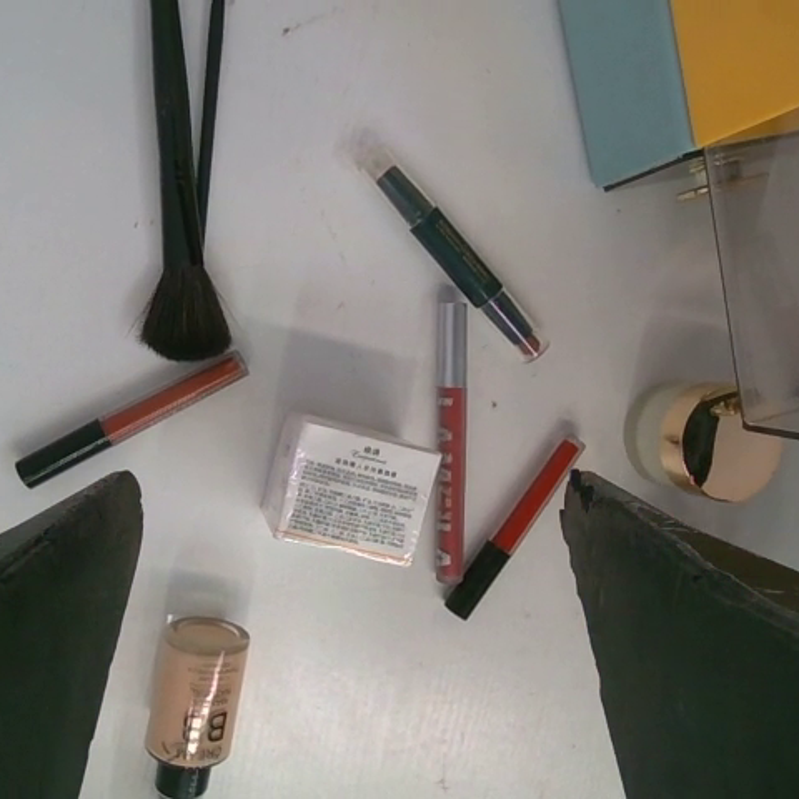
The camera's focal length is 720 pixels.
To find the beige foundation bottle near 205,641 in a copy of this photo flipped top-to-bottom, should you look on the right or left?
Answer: left
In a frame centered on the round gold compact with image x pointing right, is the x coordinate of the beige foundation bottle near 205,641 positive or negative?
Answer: negative
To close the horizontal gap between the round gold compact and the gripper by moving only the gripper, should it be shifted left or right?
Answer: right
